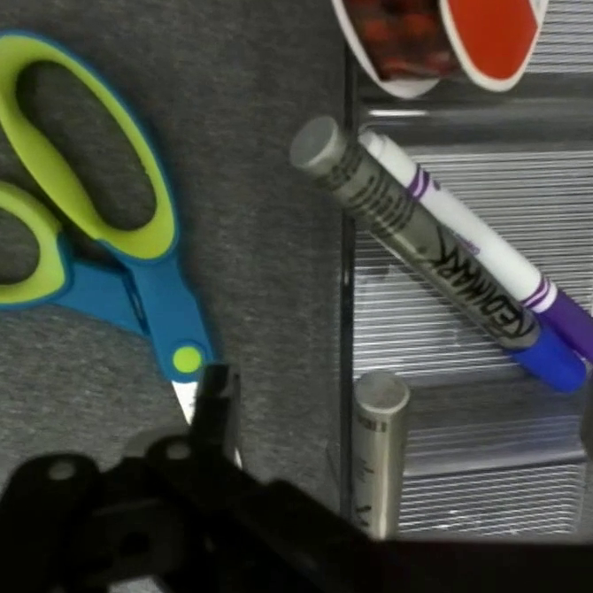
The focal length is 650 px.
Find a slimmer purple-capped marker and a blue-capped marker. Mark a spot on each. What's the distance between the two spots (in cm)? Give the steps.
Slimmer purple-capped marker: pixel (527, 284), depth ≈ 22.3 cm
Blue-capped marker: pixel (330, 156), depth ≈ 14.6 cm
Offset in the image plane ≈ 7.6 cm
Depth offset = 22.3 - 14.6 = 7.7 cm
Straight-line distance = √(offset in the image plane² + depth offset²) = √(7.6² + 7.7²) = 10.8 cm
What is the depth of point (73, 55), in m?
0.192
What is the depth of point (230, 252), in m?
0.231
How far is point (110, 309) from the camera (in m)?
0.219
